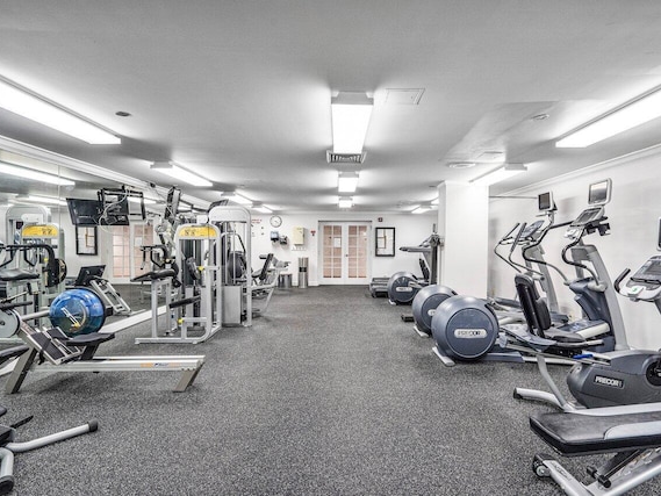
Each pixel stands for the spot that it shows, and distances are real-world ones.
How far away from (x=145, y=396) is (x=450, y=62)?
142 inches

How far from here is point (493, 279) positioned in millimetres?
7522

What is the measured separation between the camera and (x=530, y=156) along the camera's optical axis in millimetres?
4076

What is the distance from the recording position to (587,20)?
158 centimetres

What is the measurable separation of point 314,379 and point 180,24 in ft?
9.99

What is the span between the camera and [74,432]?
2.38 metres

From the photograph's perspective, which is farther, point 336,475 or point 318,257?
point 318,257

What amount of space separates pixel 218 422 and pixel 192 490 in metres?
0.72

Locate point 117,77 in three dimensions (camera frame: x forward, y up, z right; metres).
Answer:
(2.32, 1.18, -1.46)

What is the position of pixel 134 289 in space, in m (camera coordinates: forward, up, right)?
(8.90, -1.11, -5.19)

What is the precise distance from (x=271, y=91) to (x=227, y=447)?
2547mm

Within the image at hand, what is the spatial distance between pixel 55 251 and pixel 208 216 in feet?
6.52

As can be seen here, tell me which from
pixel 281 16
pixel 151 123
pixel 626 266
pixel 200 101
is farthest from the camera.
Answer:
pixel 626 266

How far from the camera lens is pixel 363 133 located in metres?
3.07

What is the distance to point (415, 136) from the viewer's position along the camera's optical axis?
3.39 m

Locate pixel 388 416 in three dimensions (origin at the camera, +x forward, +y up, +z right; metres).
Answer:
(2.58, -1.35, 0.47)

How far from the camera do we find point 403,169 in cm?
486

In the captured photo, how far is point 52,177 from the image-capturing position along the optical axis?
4587mm

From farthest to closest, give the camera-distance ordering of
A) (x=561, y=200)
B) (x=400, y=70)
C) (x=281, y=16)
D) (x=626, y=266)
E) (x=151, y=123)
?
(x=561, y=200)
(x=626, y=266)
(x=151, y=123)
(x=400, y=70)
(x=281, y=16)

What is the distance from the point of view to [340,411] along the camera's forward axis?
8.74ft

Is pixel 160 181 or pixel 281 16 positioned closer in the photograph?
pixel 281 16

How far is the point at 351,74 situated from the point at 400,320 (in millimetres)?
4623
